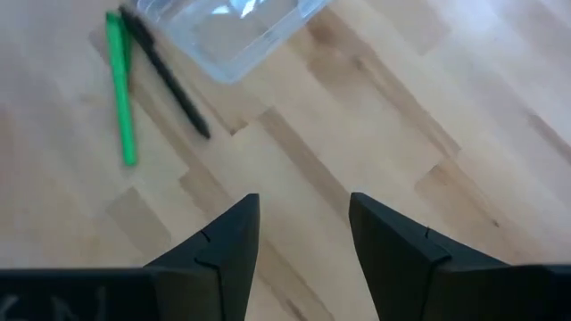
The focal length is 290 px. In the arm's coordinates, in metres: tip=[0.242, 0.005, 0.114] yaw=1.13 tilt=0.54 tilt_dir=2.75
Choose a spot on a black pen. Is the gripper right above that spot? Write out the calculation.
Black pen: pixel (136, 27)
Where the gripper would land: (302, 212)
Offset right in the picture ≈ -0.146 m
Offset up in the picture ≈ 0.159 m
Picture right, in the arm's axes = (cos(yaw), sin(yaw)) = (cos(1.13), sin(1.13)) = (0.427, 0.904)
Picture up, in the arm's axes = (-sin(yaw), cos(yaw)) = (-0.904, 0.427)
Move = offset right × picture right + offset up × picture up = -0.146 × (0.427, 0.904) + 0.159 × (-0.904, 0.427) = (-0.206, -0.064) m
New position = tip + move = (0.242, 0.005) + (-0.206, -0.064) = (0.036, -0.059) m
Length of the move = √((-0.206)² + (-0.064)²) = 0.216 m
Lined up (within 0.02 m)? 0.216 ≥ 0.02, so no
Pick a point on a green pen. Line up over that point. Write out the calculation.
Green pen: pixel (118, 41)
Where the gripper would land: (302, 212)
Offset right in the picture ≈ -0.157 m
Offset up in the picture ≈ 0.143 m
Picture right, in the arm's axes = (cos(yaw), sin(yaw)) = (cos(1.13), sin(1.13)) = (0.427, 0.904)
Picture up, in the arm's axes = (-sin(yaw), cos(yaw)) = (-0.904, 0.427)
Move = offset right × picture right + offset up × picture up = -0.157 × (0.427, 0.904) + 0.143 × (-0.904, 0.427) = (-0.196, -0.081) m
New position = tip + move = (0.242, 0.005) + (-0.196, -0.081) = (0.046, -0.076) m
Length of the move = √((-0.196)² + (-0.081)²) = 0.212 m
Lined up already (within 0.02 m)? 0.212 ≥ 0.02, so no
